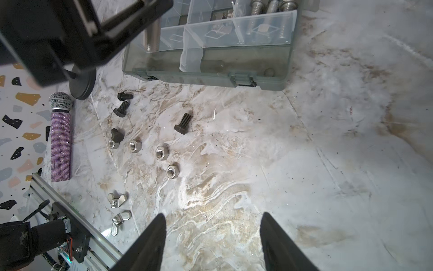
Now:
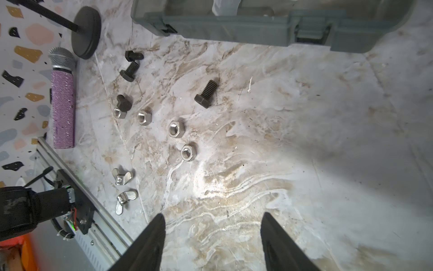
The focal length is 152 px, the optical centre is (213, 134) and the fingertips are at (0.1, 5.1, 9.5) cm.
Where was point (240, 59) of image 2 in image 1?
[206, 96]
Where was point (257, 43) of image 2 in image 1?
[215, 85]
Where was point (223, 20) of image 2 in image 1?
[188, 74]
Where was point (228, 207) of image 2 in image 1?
[206, 212]
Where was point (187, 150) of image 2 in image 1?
[171, 170]
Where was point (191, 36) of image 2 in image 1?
[169, 81]
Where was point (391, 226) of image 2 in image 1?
[314, 207]
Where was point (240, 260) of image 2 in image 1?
[219, 257]
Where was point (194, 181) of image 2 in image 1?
[179, 194]
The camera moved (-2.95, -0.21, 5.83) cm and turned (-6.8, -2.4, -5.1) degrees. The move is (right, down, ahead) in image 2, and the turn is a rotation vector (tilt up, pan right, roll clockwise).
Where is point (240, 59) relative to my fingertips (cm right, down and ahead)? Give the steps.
In image 1: (206, 96)
Lens distortion: small
Without the rotation = (206, 96) rotated by (6.8, 2.4, 5.1) degrees = (217, 76)
Disparity in x = 217 - 240 = -23 px
Pixels from centre = 217 - 213 = 4 px
Depth = (focal length * move right - pixels from centre * move ahead) / disparity = (152 * (-2.95) - 4 * 5.83) / (-23) = (-448.4 - 23.32) / (-23) = -471.72 / (-23) = 20.5 cm
Right of the camera ~ 3.6 cm
Down from the camera ~ -9.4 cm
From the fingertips = (right, down, depth) - fingertips = (3.6, -9.4, 20.5) - (0.1, 5.1, 9.5) = (3.5, -14.5, 11.0) cm
Is that point where the fingertips would close? no
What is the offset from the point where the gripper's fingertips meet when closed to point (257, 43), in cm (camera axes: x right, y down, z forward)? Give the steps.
In image 1: (215, 85)
Lens distortion: small
Without the rotation = (215, 85) rotated by (6.8, 2.4, 5.1) degrees = (227, 65)
Disparity in x = 227 - 257 = -30 px
Pixels from centre = 227 - 213 = 14 px
Depth = (focal length * move right - pixels from centre * move ahead) / disparity = (152 * (-2.95) - 14 * 5.83) / (-30) = (-448.4 - 81.62) / (-30) = -530.02 / (-30) = 17.7 cm
Right of the camera ~ 5.1 cm
Down from the camera ~ -9.9 cm
From the fingertips = (right, down, depth) - fingertips = (5.1, -9.9, 17.7) - (0.1, 5.1, 9.5) = (5.0, -15.0, 8.2) cm
Is that point where the fingertips would close? no
